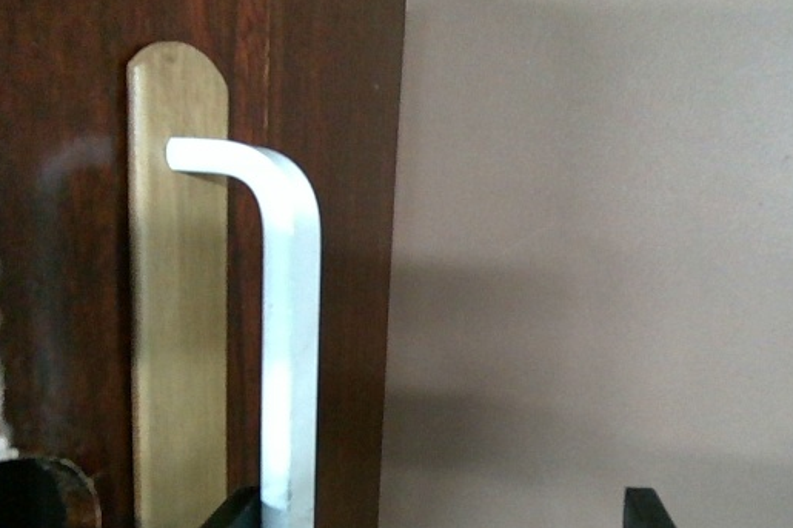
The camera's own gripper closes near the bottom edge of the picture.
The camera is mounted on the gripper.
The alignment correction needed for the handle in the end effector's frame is 3.6 centimeters to the left and 8.9 centimeters up.
